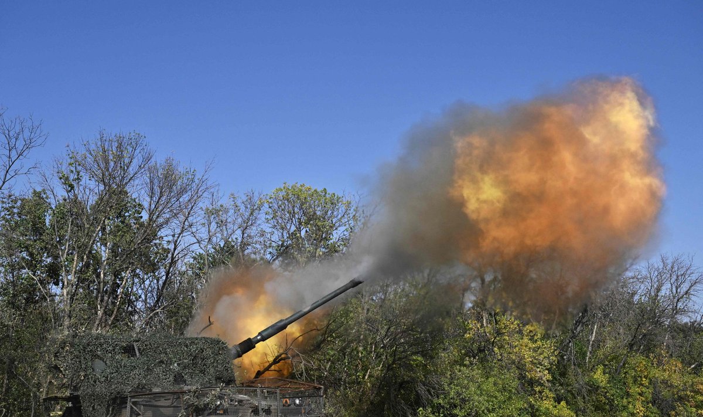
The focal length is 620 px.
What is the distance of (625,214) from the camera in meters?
19.2

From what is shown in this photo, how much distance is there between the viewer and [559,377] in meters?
33.1

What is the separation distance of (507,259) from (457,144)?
179 inches

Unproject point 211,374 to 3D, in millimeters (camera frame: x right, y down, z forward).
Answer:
(-4161, 4917, 18516)

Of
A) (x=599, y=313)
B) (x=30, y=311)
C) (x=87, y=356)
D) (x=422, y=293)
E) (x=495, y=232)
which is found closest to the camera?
(x=87, y=356)

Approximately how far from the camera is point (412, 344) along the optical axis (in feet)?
96.1

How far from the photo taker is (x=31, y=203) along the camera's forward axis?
3928 centimetres

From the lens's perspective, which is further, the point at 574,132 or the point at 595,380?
the point at 595,380

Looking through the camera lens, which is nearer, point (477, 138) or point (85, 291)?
point (477, 138)

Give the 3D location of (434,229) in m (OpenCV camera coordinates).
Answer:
(2.79, 0.71, 20.98)

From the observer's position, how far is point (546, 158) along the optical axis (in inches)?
773

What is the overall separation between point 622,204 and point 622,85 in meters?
3.67

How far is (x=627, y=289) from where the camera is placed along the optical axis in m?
43.8

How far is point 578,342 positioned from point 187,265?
2765cm

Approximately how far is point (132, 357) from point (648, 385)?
30962 millimetres

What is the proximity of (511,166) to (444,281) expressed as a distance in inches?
282

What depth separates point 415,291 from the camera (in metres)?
27.8

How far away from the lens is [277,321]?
2266 cm

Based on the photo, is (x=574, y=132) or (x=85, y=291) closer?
(x=574, y=132)

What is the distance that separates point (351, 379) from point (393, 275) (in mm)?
9680

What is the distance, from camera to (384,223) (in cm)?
2172

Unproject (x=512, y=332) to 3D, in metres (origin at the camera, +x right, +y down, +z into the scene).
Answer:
(7.96, 6.12, 30.89)

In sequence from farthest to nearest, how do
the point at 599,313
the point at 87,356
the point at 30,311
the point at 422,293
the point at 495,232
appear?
the point at 599,313
the point at 30,311
the point at 422,293
the point at 495,232
the point at 87,356
